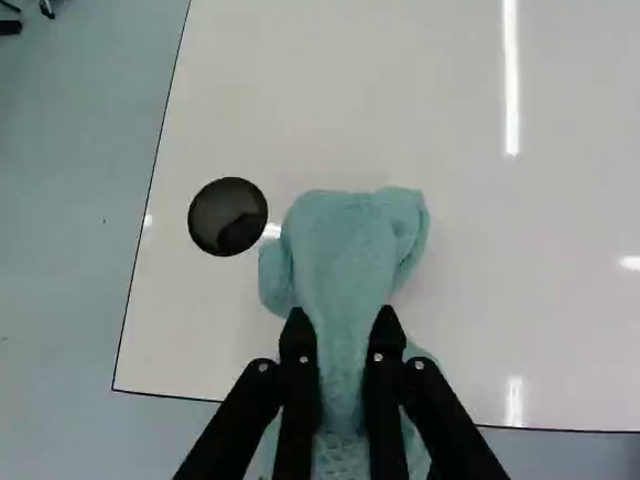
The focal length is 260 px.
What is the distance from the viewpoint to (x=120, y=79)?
138.2 cm

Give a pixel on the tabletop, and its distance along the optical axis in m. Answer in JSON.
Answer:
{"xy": [470, 120], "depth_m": 0.282}

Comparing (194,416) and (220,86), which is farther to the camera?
(194,416)

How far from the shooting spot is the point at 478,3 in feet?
1.03

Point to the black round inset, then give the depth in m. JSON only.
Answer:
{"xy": [228, 217], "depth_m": 0.294}

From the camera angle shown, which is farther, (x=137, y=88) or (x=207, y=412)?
(x=137, y=88)

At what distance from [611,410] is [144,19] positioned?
215.0 cm

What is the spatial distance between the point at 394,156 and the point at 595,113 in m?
0.23

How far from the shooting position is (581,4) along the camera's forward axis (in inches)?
11.66

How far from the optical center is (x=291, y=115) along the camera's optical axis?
0.31 meters

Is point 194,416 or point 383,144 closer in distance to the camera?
point 383,144

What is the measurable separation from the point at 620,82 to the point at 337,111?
0.32 m

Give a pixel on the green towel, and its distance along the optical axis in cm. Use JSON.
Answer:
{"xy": [347, 249], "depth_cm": 13.2}

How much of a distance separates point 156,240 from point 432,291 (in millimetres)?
297

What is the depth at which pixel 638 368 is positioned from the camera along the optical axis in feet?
0.68

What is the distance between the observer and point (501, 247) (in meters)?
0.25

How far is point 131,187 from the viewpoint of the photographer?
1230 mm

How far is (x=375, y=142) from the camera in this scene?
291 mm

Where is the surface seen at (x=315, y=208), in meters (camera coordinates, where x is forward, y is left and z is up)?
(0.146, 0.002, 0.017)

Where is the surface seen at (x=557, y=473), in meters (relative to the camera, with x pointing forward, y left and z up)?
(0.769, -0.809, -0.798)
